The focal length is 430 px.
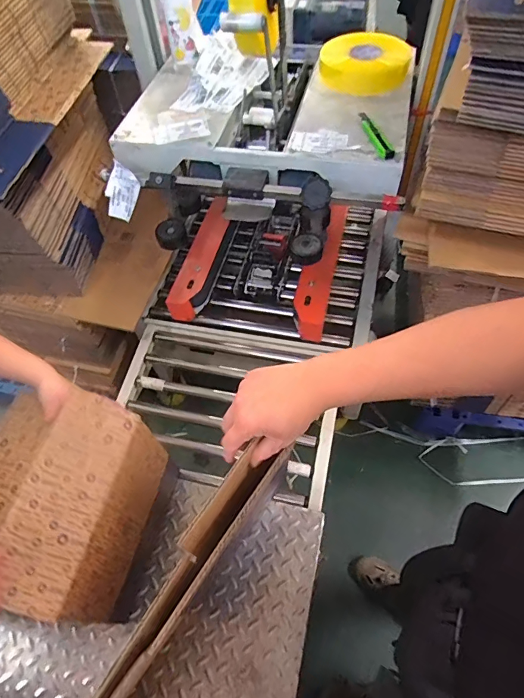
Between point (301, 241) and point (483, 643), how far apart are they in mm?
820

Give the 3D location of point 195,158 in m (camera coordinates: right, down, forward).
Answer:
(-0.151, -0.432, 0.986)

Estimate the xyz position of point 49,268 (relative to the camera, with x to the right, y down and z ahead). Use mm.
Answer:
(-555, -211, 1126)

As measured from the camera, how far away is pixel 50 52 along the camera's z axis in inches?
40.22

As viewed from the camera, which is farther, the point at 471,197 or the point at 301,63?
the point at 301,63

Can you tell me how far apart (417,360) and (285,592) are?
2.306ft

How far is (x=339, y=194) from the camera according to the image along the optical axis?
37.08 inches

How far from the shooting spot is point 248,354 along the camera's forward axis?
1224 mm

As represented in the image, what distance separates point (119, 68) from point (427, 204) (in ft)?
3.201

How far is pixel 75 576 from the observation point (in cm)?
66.7

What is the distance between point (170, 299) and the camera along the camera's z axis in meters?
1.219

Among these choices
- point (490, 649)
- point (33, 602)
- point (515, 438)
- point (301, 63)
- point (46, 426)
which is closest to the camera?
point (490, 649)

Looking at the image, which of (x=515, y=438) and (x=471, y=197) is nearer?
(x=471, y=197)

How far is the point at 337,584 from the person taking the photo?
1.322 m

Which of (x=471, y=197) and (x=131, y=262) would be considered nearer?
(x=471, y=197)

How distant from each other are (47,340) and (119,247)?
379 mm

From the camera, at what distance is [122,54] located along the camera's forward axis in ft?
4.100

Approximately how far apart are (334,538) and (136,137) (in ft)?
4.126

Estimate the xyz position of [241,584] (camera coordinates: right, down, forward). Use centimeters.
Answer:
(-4.4, 49.9, 91.1)

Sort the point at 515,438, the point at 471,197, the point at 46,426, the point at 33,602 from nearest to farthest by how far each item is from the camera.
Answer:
1. the point at 33,602
2. the point at 46,426
3. the point at 471,197
4. the point at 515,438

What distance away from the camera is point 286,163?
3.121 ft

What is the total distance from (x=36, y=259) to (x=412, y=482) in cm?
132.2

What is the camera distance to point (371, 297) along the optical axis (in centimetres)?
129.6
